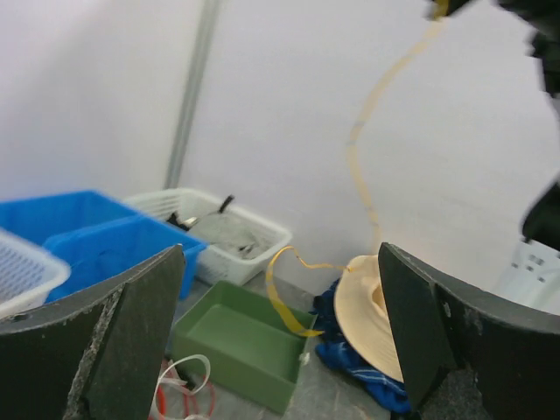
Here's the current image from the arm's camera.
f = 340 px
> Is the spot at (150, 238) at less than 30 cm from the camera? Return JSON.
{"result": false}
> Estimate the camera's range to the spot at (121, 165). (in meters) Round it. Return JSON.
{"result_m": 0.81}
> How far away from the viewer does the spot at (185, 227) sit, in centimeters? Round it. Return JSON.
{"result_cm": 89}
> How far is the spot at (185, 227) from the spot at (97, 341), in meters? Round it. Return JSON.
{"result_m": 0.83}
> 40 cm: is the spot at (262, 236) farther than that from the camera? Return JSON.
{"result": true}
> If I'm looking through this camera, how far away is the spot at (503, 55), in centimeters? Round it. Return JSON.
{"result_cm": 66}
